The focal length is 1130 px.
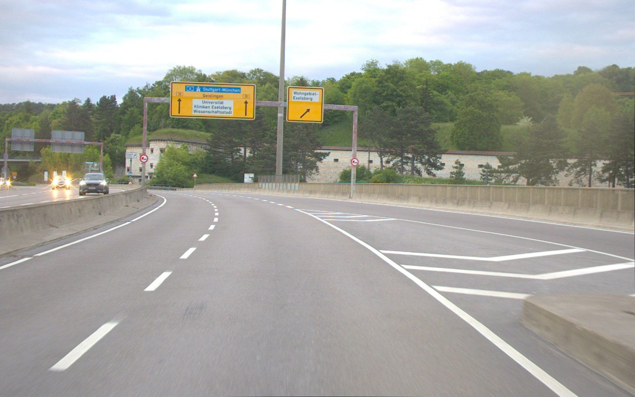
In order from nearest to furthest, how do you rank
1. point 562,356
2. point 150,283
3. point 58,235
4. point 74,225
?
1. point 562,356
2. point 150,283
3. point 58,235
4. point 74,225

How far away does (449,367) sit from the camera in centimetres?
924

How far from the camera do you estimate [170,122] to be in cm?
7676

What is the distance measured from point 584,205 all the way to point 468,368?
101ft

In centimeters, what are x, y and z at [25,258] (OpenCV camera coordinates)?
(-530, 116, 2068)

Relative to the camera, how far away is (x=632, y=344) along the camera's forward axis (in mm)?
8569

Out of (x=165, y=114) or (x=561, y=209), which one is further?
(x=165, y=114)

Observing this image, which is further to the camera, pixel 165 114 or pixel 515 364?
pixel 165 114

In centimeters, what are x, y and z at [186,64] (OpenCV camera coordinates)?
(-870, -873, 7651)

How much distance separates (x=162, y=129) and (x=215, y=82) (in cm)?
483

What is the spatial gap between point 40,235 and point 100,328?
50.7ft

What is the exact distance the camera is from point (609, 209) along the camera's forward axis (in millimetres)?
36541

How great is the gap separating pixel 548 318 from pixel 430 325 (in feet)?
4.60

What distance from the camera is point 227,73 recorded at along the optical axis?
7697 cm

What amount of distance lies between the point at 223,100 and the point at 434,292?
206ft

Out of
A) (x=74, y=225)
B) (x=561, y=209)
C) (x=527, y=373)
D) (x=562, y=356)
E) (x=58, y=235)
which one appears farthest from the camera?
(x=561, y=209)

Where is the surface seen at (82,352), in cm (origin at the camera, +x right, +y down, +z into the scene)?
(-204, 137, 991)

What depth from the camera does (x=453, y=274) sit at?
18123 mm

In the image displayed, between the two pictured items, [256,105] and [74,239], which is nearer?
[74,239]

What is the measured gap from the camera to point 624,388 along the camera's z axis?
8.27m

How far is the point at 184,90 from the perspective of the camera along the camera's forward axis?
76.7 m

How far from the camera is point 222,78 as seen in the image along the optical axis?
76.9m

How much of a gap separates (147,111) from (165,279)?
199 feet
